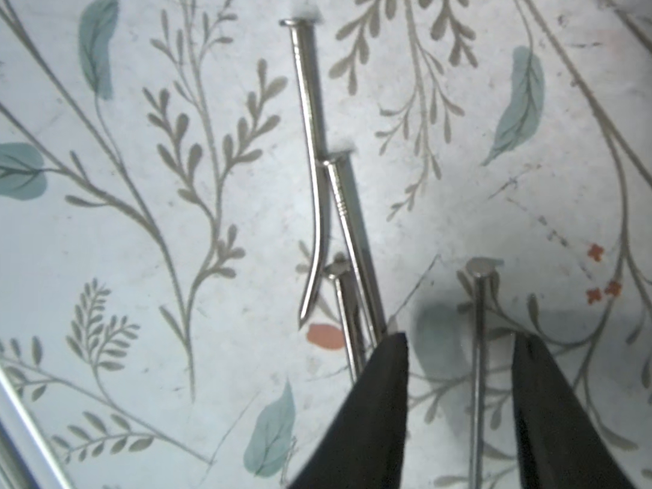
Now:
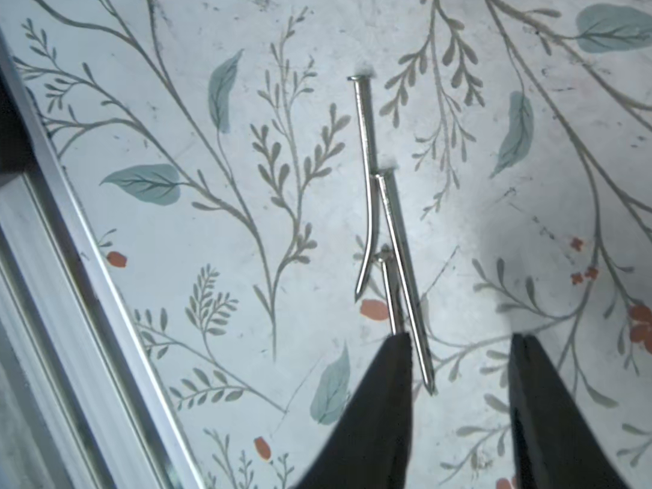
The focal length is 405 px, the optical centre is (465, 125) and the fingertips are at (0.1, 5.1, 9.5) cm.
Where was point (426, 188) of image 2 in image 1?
[396, 178]
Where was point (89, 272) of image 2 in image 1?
out of view
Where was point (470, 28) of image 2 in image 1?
out of view
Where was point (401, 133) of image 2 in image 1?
[360, 103]
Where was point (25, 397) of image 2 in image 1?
out of view
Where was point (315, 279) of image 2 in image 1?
[244, 298]
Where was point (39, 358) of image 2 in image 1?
out of view
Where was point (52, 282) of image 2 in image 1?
out of view
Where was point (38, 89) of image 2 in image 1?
out of view
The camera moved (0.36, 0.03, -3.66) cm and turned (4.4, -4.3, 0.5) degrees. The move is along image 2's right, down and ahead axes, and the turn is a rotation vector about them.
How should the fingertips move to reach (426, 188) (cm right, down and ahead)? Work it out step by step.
Match in image 1: (396, 178)
Lens distortion: small, but non-square pixels can throw off triangulation
Estimated depth ≈ 13.6 cm
Right of the camera = (x - centre x) * depth / focal length = (426 - 465) * 13.6 / 405 = -1.3 cm
Down from the camera = (y - centre y) * depth / focal length = (188 - 125) * 13.6 / 405 = 2.1 cm
From the fingertips = (right, down, depth) - fingertips = (-1.3, 2.1, 13.6) - (0.1, 5.1, 9.5) = (-1.4, -3.0, 4.1) cm
Between the fingers? no
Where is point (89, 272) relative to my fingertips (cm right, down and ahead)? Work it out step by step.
Match in image 1: out of view, so can't triangulate
Estimated depth ≈ 15.9 cm
Right of the camera ≈ -14.8 cm
Down from the camera ≈ 5.4 cm
From the fingertips = (right, down, depth) - fingertips = (-14.8, 5.4, 15.9) - (0.1, 5.1, 9.5) = (-14.9, 0.3, 6.4) cm
Between the fingers? no
